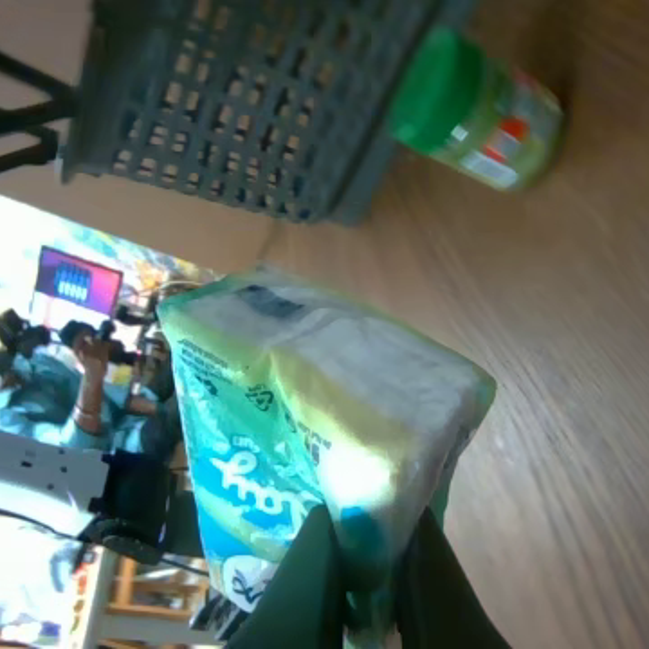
1. dist the green-lidded jar at (476, 116) to the grey basket at (237, 87)?
~270 millimeters
2. Does the green-lidded jar have a width larger than 120 millimeters? Reply YES or NO.
NO
3. Which is the more faraway one, the green-lidded jar or the grey basket?
the grey basket
4. Before I go further, how long is the green-lidded jar?
~100 millimeters
